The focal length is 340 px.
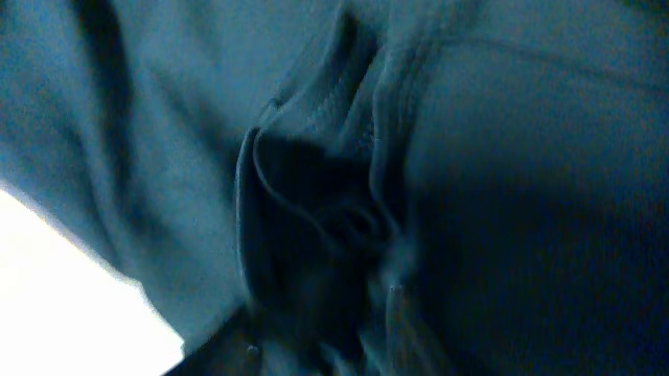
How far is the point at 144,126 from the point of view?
139 millimetres

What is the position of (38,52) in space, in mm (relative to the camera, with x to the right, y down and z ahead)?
(-126, -58, 144)

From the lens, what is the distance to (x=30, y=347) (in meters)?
0.20

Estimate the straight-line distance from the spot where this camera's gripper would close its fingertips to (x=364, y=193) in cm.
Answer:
3.7

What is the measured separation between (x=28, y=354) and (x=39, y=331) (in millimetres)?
24

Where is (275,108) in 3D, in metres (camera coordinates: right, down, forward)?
(-0.019, -0.026, 0.112)

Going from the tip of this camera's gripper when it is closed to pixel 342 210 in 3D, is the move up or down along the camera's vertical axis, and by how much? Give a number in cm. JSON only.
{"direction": "up", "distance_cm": 2.7}

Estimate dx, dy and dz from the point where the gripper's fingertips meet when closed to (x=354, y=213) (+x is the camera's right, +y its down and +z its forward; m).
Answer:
(0.008, -0.026, 0.014)

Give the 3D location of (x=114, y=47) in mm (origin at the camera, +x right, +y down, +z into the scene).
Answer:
(-88, -56, 136)

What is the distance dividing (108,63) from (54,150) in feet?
0.17

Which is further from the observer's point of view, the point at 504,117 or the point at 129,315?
the point at 129,315

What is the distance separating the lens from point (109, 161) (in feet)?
0.47

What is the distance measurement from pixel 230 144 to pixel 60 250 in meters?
0.12

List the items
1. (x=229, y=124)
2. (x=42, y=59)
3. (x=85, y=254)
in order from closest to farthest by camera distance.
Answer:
1. (x=229, y=124)
2. (x=42, y=59)
3. (x=85, y=254)

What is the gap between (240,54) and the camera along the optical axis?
0.384ft

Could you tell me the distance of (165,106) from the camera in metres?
0.13

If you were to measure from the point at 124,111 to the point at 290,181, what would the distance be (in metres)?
0.08

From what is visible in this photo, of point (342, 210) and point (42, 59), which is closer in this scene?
point (342, 210)

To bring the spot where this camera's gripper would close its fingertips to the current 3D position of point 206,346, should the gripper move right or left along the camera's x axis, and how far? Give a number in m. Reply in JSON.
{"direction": "left", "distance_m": 0.022}

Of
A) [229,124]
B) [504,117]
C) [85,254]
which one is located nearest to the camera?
[504,117]

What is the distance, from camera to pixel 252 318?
72 millimetres

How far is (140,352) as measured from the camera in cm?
17.2

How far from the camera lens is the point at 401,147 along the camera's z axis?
3.99 inches

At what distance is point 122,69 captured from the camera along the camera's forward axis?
0.14 meters

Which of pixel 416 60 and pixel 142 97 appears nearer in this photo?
pixel 416 60

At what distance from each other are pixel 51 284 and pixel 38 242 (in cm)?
2.4
